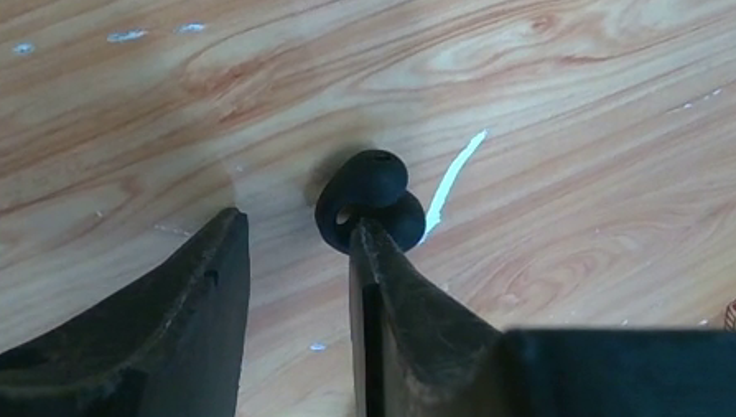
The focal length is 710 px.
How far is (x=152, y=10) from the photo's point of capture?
0.113 metres

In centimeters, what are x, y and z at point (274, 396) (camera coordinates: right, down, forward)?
(-2.6, 5.0, 19.5)

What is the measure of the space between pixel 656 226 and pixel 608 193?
0.032m

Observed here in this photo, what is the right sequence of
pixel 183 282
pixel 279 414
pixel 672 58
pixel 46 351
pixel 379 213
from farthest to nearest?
pixel 279 414
pixel 672 58
pixel 379 213
pixel 183 282
pixel 46 351

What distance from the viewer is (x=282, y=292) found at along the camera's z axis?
170mm

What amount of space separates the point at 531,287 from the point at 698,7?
0.090m

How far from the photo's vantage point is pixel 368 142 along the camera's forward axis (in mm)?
152

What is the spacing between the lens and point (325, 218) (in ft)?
0.494

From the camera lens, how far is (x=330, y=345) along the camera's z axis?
0.626 ft

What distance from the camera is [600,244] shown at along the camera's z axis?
0.216m

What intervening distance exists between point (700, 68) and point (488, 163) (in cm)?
6.3

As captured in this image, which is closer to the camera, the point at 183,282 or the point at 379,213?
the point at 183,282

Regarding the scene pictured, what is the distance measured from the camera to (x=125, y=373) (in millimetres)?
70

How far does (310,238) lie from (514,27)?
6.5cm

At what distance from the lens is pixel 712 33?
17.8cm

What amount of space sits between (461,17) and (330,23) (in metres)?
0.029

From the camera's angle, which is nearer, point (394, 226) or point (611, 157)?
point (394, 226)

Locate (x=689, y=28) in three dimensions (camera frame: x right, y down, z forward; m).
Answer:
(0.078, -0.044, 0.173)

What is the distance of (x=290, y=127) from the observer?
0.462 feet

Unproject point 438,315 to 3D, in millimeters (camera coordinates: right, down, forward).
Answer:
(9, 14, 93)

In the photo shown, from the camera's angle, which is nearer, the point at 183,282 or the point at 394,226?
the point at 183,282

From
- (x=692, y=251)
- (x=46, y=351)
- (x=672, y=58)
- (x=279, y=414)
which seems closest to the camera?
(x=46, y=351)
